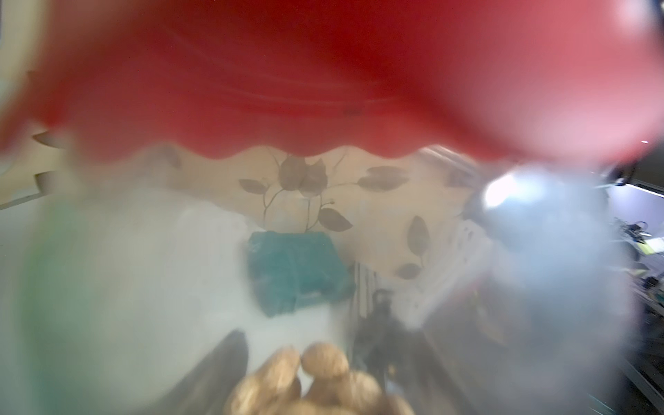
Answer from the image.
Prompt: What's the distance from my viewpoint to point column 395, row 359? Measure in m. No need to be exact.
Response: It's 0.07 m away.

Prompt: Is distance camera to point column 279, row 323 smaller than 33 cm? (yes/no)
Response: yes

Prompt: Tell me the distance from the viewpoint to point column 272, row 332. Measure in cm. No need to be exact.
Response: Close to 20 cm.

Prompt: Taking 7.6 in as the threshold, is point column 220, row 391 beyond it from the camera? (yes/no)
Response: no

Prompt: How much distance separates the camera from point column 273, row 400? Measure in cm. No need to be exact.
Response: About 7 cm.

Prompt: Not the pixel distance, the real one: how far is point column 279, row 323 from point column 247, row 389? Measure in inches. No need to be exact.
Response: Around 6 in, point to point.

